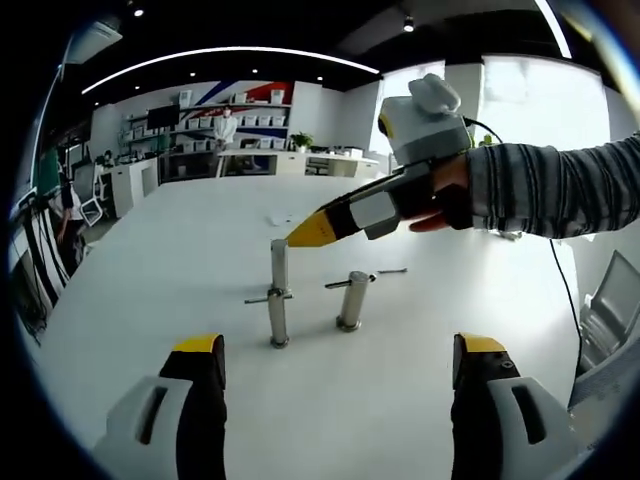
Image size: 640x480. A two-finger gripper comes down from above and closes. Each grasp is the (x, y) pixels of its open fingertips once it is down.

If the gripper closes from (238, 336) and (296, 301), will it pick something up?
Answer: Yes

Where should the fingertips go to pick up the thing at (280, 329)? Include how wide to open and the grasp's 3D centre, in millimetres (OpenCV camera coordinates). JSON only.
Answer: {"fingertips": [[237, 329], [298, 308]], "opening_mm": 60, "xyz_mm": [-55, 64, 169]}

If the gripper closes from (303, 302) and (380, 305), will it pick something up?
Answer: Yes

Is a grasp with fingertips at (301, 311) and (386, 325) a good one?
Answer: No

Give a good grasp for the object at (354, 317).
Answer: [[341, 290], [369, 310]]

